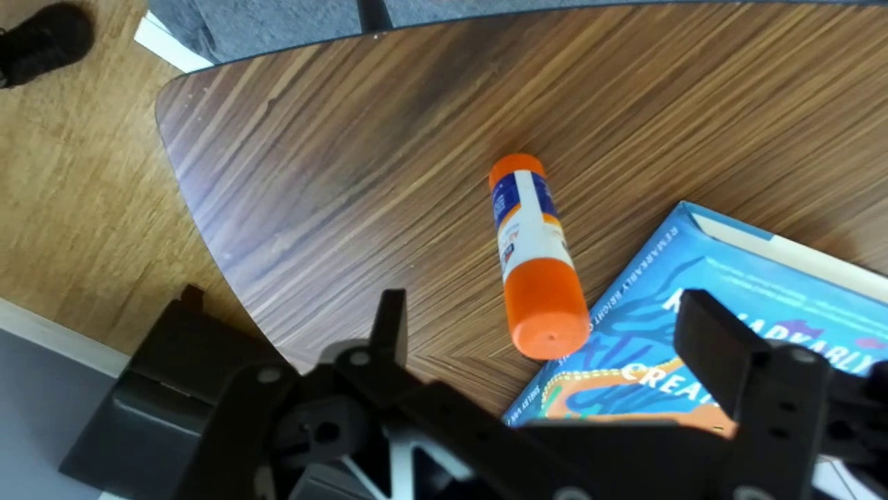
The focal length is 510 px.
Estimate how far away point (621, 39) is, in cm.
21.3
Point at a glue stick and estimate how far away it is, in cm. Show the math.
Position in the image: (528, 229)
Endpoints: (500, 262), (568, 251)
Span in pixels = √((568 − 500)² + (262 − 251)²) = 69 px
Real span ≈ 2.6 cm
Depth = focal length × real span ÷ span in pixels = 510 × 2.6 ÷ 69 = 19.2 cm
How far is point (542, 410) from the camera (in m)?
0.33
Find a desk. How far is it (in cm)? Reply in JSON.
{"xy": [298, 188], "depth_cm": 25.7}
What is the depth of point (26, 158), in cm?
128.9
